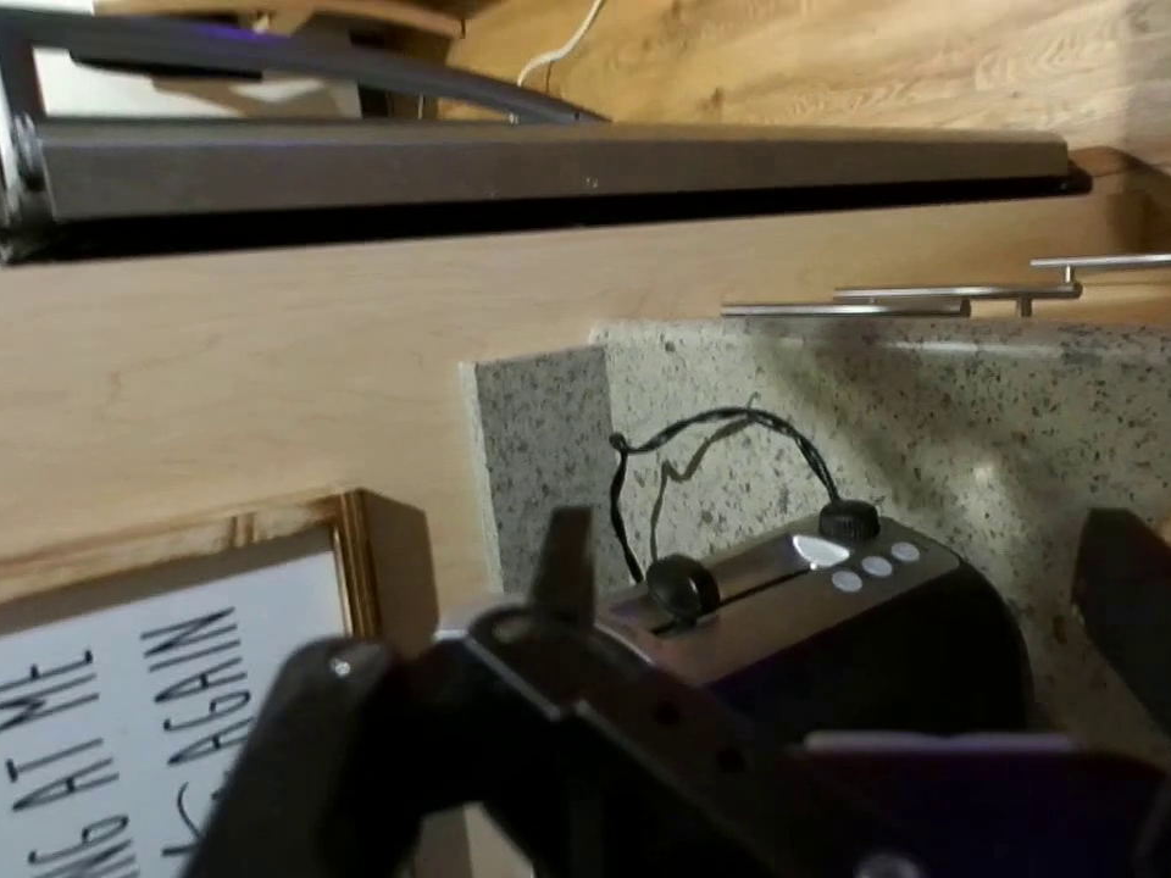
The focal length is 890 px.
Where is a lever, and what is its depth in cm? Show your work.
Location: (681, 590)
Edges: (658, 559), (705, 614)
Apparent size = sqrt((705 - 658)^2 + (614 - 559)^2) = 72 px
True size ≈ 2.9 cm
Distance from the camera = focal length * true size / apparent size = 890 * 2.9 / 72 = 35.8 cm
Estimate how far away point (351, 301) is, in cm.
54.5
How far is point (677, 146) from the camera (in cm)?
74.8
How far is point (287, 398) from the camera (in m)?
0.53
